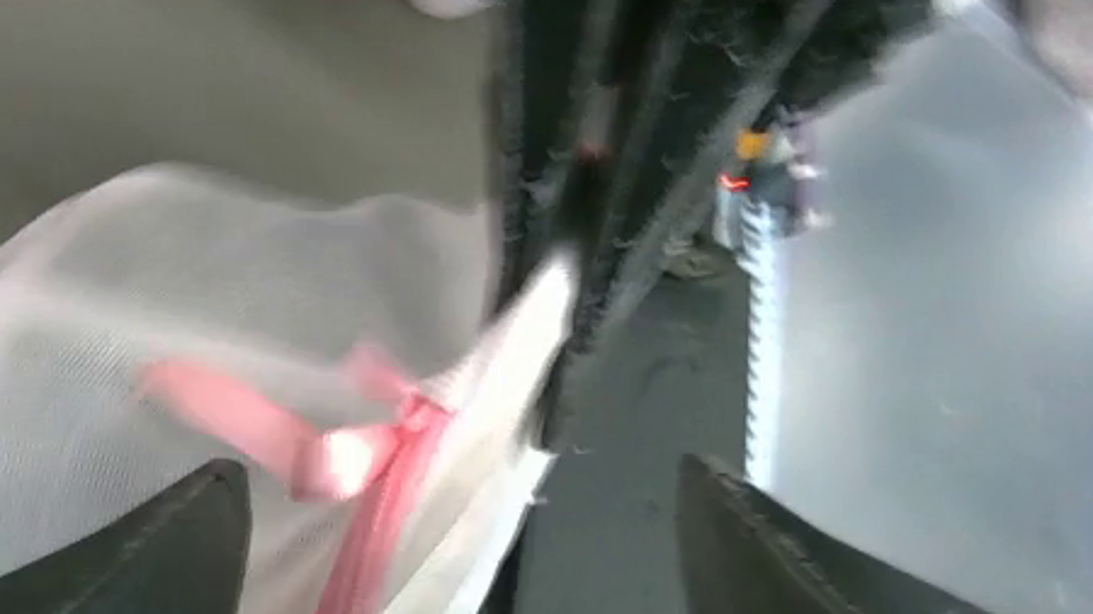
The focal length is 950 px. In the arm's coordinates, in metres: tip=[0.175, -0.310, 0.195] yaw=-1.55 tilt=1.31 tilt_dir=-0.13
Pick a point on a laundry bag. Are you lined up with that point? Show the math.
Laundry bag: pixel (69, 387)
Going straight down, the gripper lands at: (458, 480)
Offset right in the image ≈ -0.055 m
Offset up in the image ≈ 0.023 m
Image right, in the arm's axes = (cos(yaw), sin(yaw)) = (cos(-1.55), sin(-1.55)) = (0.021, -1.000)
Image up, in the arm's axes = (-sin(yaw), cos(yaw)) = (1.000, 0.021)
Move = offset right × image right + offset up × image up = -0.055 × (0.021, -1.000) + 0.023 × (1.000, 0.021) = (0.022, 0.055) m
Target = tip + move = (0.175, -0.310) + (0.022, 0.055) = (0.197, -0.255) m
Distance to move = √(0.022² + 0.055²) = 0.059 m
Lined up (within 0.02 m)? 0.059 ≥ 0.02, so no
